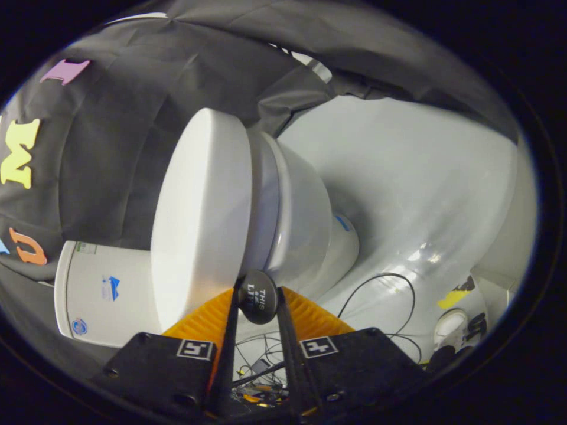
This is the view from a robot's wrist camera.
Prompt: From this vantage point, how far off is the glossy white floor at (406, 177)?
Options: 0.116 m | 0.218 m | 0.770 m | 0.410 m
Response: 0.410 m

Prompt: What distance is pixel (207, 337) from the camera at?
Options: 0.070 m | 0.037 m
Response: 0.070 m

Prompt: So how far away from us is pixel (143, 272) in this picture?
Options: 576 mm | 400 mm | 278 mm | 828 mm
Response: 400 mm

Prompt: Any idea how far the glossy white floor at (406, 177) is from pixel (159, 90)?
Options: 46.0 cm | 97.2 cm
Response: 97.2 cm

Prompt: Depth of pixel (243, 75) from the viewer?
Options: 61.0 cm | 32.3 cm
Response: 61.0 cm

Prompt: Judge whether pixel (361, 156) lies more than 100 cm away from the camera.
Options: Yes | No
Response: No

